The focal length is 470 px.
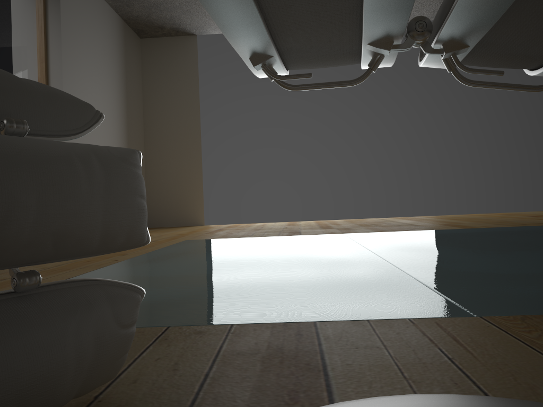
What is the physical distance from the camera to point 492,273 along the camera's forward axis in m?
1.34

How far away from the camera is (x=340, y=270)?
5.03 feet

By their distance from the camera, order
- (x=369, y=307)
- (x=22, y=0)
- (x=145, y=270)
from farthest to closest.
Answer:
(x=22, y=0) → (x=145, y=270) → (x=369, y=307)

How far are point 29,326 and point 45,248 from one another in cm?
8

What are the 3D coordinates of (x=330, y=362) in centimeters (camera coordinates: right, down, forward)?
(8, 24, 65)

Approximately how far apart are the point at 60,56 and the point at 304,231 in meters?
2.51

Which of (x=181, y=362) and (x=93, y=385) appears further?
(x=181, y=362)

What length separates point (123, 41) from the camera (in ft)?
17.9

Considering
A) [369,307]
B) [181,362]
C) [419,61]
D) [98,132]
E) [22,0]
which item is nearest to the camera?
[419,61]

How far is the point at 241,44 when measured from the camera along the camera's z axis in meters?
0.36

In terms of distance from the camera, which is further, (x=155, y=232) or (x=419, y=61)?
(x=155, y=232)

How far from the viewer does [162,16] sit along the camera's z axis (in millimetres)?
5407

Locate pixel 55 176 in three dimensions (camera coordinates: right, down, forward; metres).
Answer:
(-0.20, -0.01, 0.43)

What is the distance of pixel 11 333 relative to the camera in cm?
43

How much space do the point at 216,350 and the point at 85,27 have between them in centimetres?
443

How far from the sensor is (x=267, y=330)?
834 mm

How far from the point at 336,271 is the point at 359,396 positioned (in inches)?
38.3

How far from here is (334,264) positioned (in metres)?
1.68

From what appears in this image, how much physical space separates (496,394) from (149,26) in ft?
19.3

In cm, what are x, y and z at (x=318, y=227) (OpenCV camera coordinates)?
(44, 35, 434)

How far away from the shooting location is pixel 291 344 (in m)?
0.74

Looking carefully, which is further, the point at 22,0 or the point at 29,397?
the point at 22,0

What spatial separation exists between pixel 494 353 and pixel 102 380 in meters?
0.52
